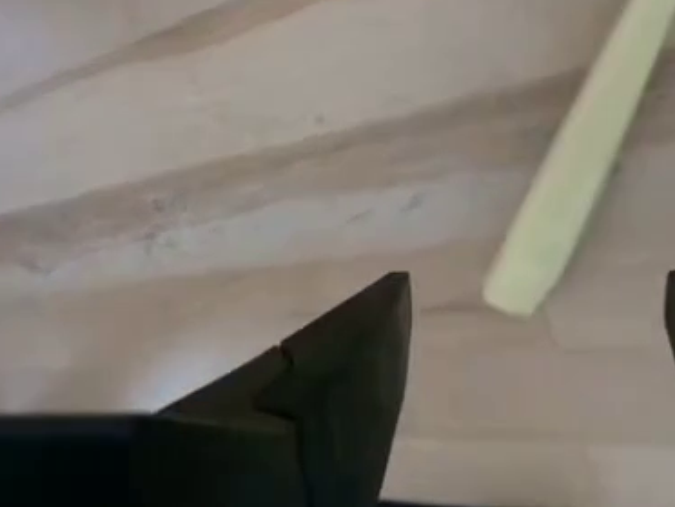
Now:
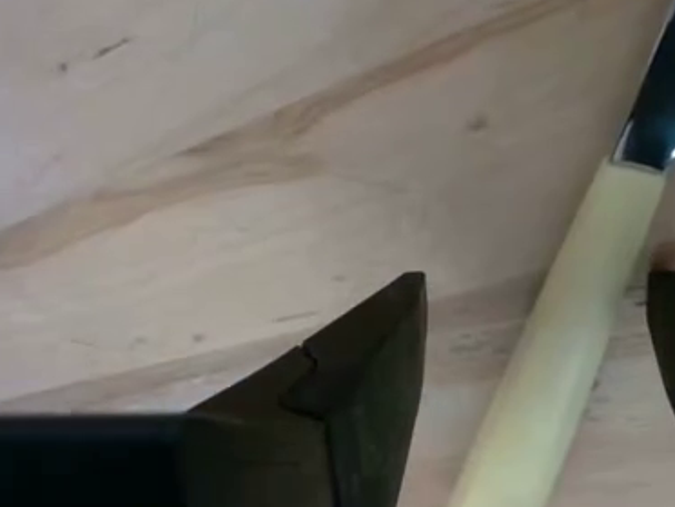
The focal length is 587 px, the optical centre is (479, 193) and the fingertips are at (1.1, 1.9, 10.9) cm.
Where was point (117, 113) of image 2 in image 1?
out of view
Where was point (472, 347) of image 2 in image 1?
[527, 132]
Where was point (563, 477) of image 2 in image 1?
[571, 266]
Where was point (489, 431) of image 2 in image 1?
[521, 217]
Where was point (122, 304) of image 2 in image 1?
[269, 87]
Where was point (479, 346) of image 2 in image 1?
[533, 130]
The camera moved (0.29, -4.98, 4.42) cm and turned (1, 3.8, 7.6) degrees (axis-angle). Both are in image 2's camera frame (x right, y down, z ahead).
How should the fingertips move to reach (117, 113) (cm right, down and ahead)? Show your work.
Same point in image 1: out of view, so can't triangulate
Depth ≈ 11.7 cm
Right of the camera = (x − centre x) × depth ÷ focal length = (117 − 479) × 11.7 ÷ 587 = -7.2 cm
Down from the camera = (y − centre y) × depth ÷ focal length = (113 − 193) × 11.7 ÷ 587 = -1.6 cm
Offset = (right, down, depth) − fingertips = (-7.2, -1.6, 11.7) − (1.1, 1.9, 10.9) = (-8.3, -3.5, 0.8) cm
Would the fingertips close on that exact spot? no
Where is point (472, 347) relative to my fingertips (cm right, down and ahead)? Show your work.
Same point in image 1: (527, 132)
Lens distortion: small
Without the rotation = (527, 132) rotated by (-1, -3.8, -7.6) degrees = (480, 139)
Disparity in y = 139 − 347 = -208 px
Pixels from centre = 139 − 193 = -54 px
Depth = (focal length × move down − pixels from centre × move ahead) ÷ disparity = (587 × (-4.98) − (-54) × 4.42) ÷ (-208) = (-2923.26 − (-238.68)) ÷ (-208) = -2684.58 ÷ (-208) = 12.9 cm
Right of the camera = (x − centre x) × depth ÷ focal length = (472 − 479) × 12.9 ÷ 587 = -0.2 cm
Down from the camera = (y − centre y) × depth ÷ focal length = (347 − 193) × 12.9 ÷ 587 = 3.4 cm
Offset = (right, down, depth) − fingertips = (-0.2, 3.4, 12.9) − (1.1, 1.9, 10.9) = (-1.3, 1.5, 2.0) cm
Would the fingertips close on that exact spot? no
